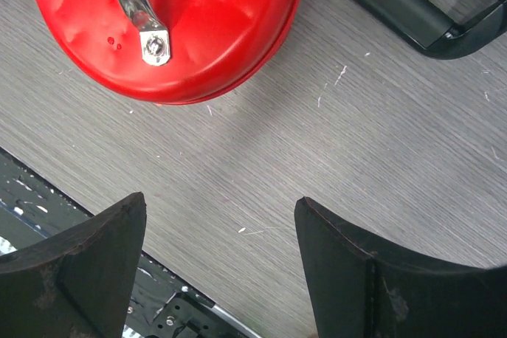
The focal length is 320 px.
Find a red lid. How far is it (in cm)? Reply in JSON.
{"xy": [226, 21], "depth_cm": 11.0}
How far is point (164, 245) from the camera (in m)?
0.349
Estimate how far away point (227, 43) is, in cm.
11.3
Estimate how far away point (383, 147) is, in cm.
27.1
